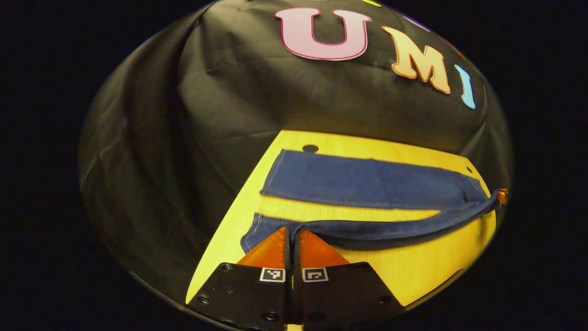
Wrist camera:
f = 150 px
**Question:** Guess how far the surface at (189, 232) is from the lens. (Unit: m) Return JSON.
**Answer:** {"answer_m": 0.339}

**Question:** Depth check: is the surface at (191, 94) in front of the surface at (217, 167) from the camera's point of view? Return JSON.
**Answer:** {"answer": true}

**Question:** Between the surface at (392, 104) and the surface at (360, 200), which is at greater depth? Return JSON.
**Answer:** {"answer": "surface at (392, 104)"}

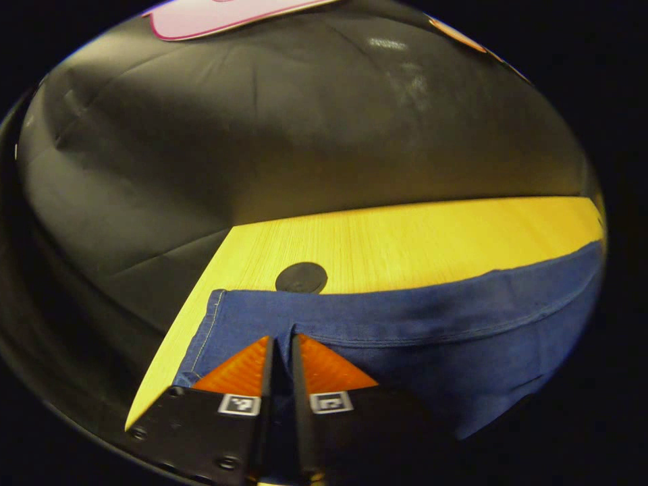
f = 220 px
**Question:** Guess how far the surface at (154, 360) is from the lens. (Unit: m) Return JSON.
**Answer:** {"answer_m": 0.140}

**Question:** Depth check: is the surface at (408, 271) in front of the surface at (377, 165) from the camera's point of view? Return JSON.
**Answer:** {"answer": true}

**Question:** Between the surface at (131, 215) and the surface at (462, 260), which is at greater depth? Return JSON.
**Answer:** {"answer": "surface at (131, 215)"}

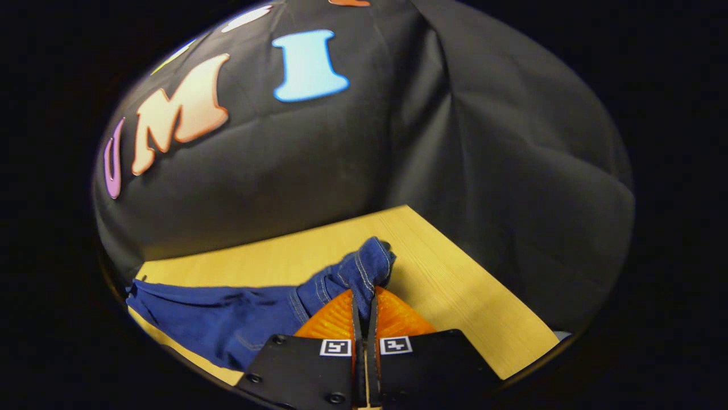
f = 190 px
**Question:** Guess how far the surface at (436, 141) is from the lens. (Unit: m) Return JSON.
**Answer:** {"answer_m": 0.484}

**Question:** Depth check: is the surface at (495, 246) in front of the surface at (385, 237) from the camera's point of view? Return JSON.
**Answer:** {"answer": false}

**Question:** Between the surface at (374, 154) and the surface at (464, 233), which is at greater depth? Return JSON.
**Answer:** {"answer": "surface at (464, 233)"}

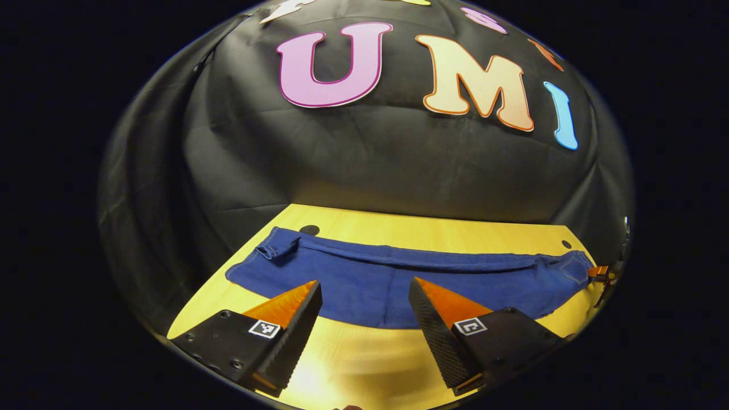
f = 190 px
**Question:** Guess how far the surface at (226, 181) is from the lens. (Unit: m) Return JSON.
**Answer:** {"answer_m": 0.488}

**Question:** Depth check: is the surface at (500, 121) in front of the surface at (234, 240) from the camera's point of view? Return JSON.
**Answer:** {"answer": true}

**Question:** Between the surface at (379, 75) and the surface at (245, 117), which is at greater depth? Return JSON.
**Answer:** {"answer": "surface at (245, 117)"}

